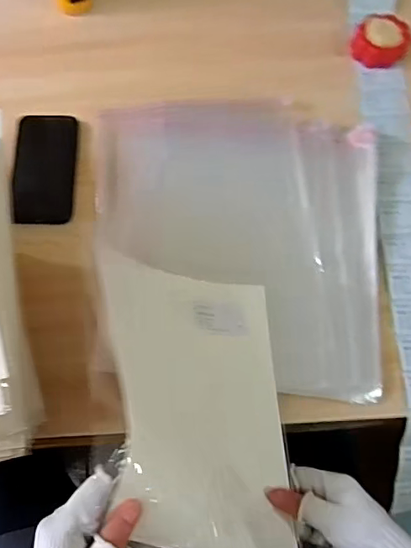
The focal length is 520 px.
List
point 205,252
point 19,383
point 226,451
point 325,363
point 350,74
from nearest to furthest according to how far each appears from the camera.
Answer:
1. point 19,383
2. point 226,451
3. point 325,363
4. point 205,252
5. point 350,74

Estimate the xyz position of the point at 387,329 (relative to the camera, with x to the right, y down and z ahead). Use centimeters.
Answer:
(18.8, 6.5, 59.4)

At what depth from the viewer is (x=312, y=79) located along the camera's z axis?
761mm

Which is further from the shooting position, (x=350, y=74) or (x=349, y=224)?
(x=350, y=74)

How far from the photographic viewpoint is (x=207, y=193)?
2.177 feet

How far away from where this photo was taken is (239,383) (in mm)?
530

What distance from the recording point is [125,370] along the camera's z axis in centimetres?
52.6

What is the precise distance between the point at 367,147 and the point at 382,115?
56mm

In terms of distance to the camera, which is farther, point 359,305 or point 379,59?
point 379,59

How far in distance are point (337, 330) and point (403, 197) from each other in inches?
7.26

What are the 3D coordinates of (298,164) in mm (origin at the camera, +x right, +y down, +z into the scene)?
(101, -116, 674)

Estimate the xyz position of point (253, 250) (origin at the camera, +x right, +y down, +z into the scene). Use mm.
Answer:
(50, -20, 626)

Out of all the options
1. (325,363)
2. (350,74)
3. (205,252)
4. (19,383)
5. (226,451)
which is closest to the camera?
(19,383)

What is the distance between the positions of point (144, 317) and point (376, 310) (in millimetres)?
246

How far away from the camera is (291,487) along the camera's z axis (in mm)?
479

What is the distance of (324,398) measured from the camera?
1.800ft

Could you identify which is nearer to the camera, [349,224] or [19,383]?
[19,383]

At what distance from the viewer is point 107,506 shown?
33.5 centimetres

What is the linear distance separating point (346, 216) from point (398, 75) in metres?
0.218

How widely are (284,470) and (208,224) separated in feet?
0.960

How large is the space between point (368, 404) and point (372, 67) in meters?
0.439

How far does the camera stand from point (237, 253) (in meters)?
0.623

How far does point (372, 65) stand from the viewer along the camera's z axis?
767 millimetres
